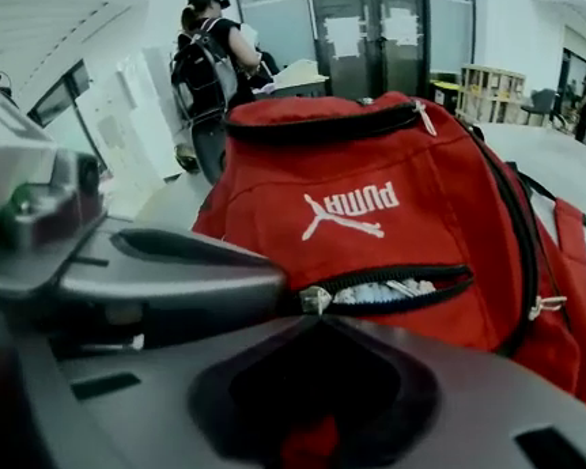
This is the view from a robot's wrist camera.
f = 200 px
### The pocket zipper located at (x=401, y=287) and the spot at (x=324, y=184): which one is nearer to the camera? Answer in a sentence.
Between the spot at (x=324, y=184) and the pocket zipper located at (x=401, y=287), the nearer to the camera turns out to be the pocket zipper located at (x=401, y=287).

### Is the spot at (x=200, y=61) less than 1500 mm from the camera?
yes

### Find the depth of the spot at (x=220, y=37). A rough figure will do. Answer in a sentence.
The spot at (x=220, y=37) has a depth from the camera of 713 mm.

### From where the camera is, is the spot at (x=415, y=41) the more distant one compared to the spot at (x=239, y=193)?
yes

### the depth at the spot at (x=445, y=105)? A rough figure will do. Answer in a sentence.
Along the camera's viewing axis, the spot at (x=445, y=105) is 2192 mm out.

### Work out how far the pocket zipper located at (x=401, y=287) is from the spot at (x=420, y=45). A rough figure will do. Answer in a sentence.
The actual distance between the pocket zipper located at (x=401, y=287) and the spot at (x=420, y=45) is close to 3625 mm.

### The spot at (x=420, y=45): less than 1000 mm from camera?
no

